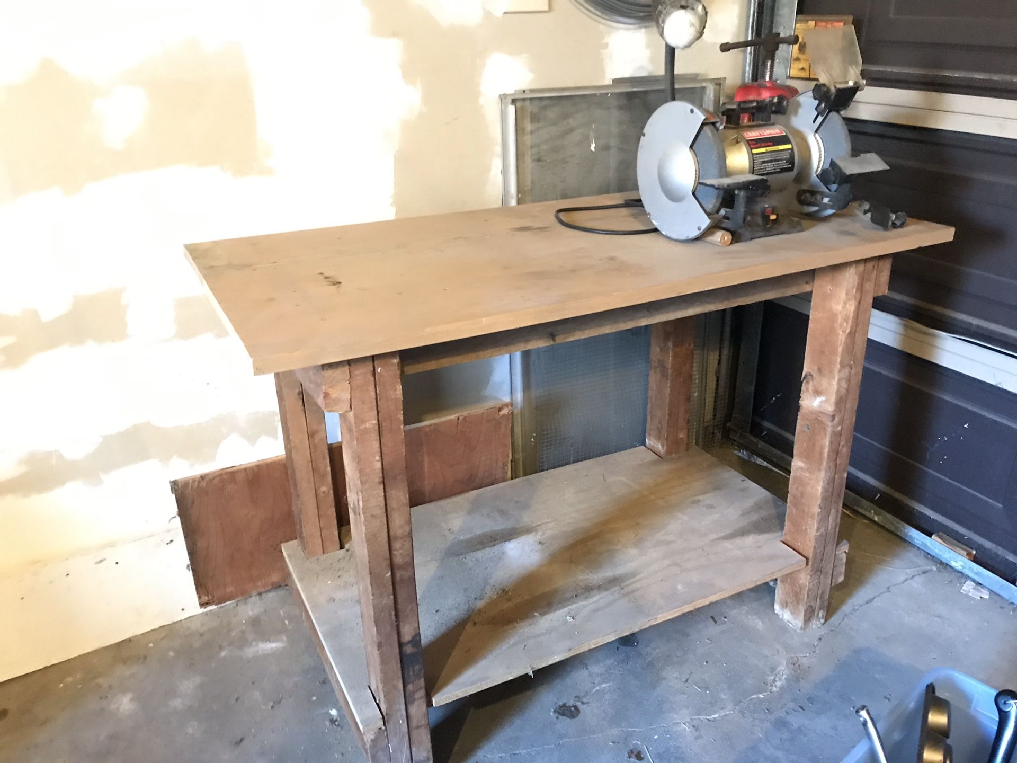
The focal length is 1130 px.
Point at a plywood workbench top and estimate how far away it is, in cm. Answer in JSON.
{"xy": [485, 274], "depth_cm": 183.6}
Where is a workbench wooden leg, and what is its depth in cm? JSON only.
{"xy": [825, 433], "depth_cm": 212.3}
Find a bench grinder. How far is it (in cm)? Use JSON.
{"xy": [755, 157], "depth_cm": 194.3}
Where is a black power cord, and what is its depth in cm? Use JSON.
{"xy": [597, 209], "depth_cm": 220.2}
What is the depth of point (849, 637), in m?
2.29
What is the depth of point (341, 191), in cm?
223.3
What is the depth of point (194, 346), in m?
2.23
